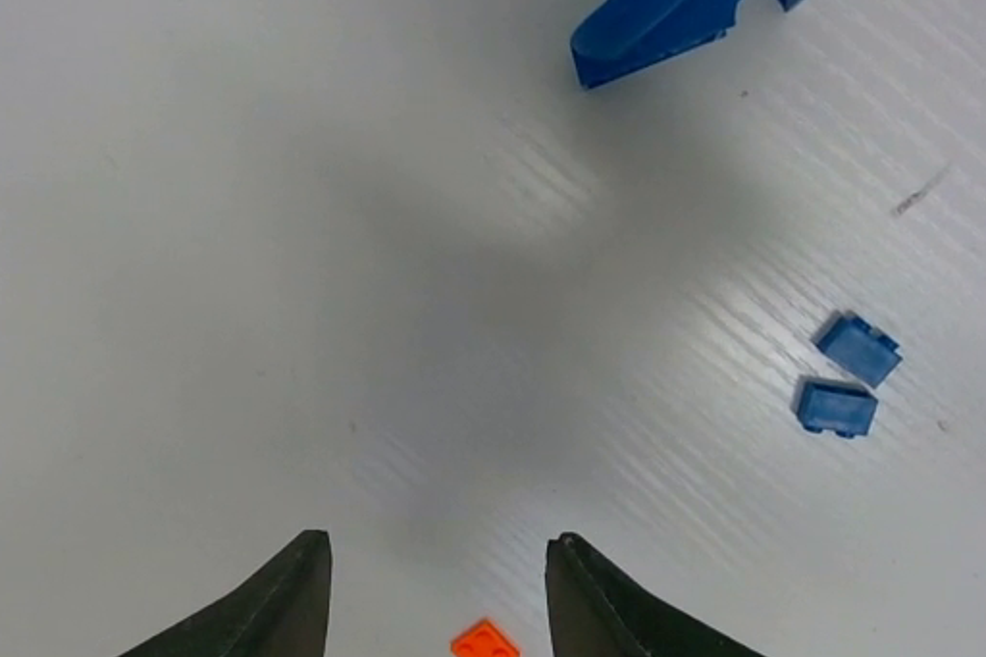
Suppose the camera faces due south. Is the small orange lego at (482, 648) on the west or east side of the blue lego at (867, 351)?

east

If the robot visits the small orange lego at (482, 648) first and then the blue lego at (867, 351), which way does it travel between them, right or left?

right

